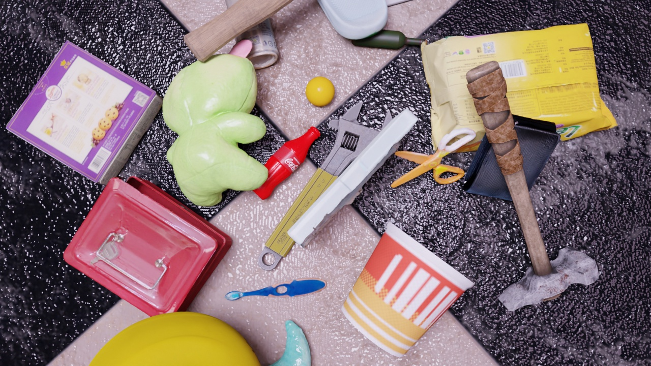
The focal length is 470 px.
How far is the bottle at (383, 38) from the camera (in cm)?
65.6
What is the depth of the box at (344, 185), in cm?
57.3
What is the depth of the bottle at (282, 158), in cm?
62.6
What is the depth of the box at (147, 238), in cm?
58.9
